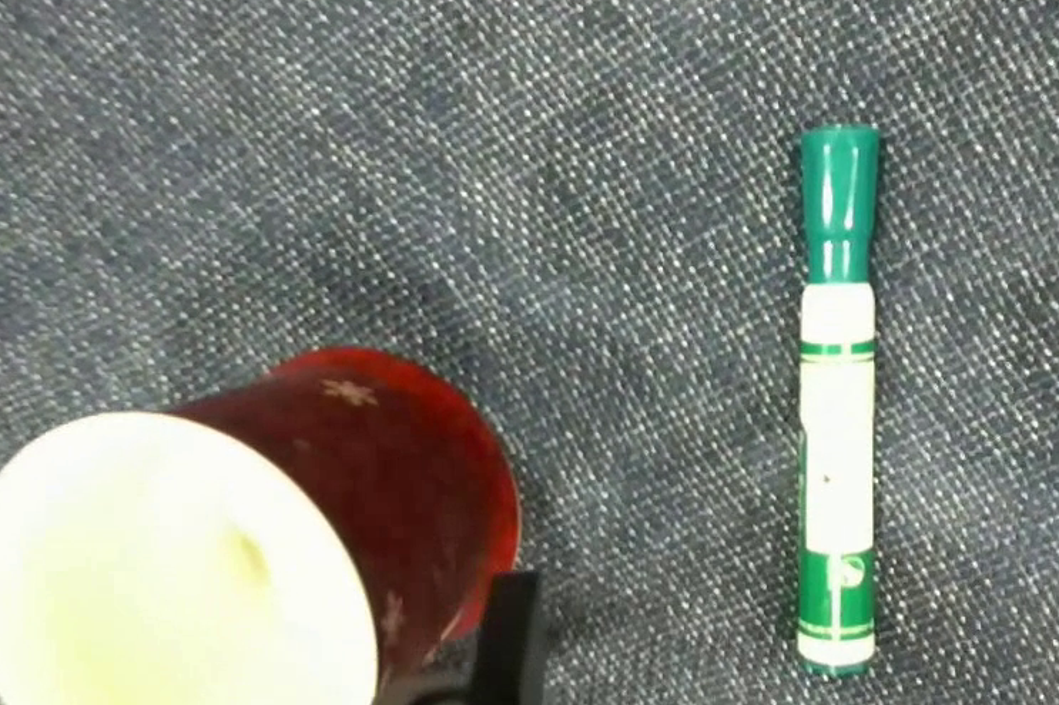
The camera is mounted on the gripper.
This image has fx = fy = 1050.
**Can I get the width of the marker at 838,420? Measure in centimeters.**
1.8 centimeters.

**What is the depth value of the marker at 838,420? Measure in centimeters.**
24.8 centimeters.

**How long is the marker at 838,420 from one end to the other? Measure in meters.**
0.133 meters.

